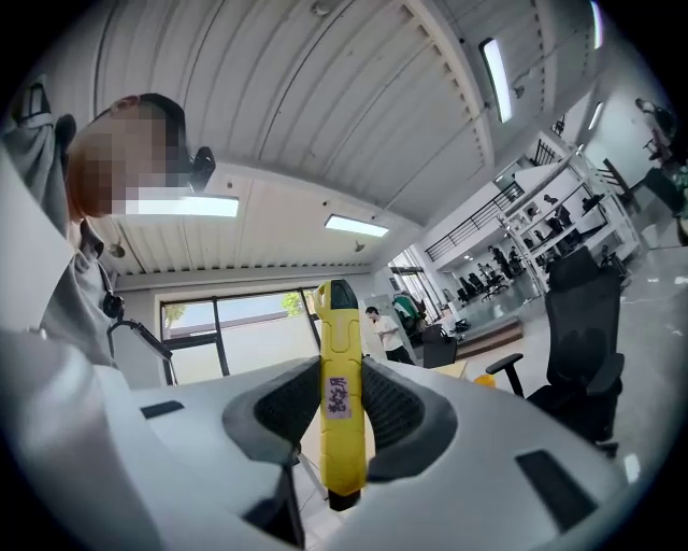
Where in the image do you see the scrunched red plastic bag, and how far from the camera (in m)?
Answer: I don't see any scrunched red plastic bag in this image.
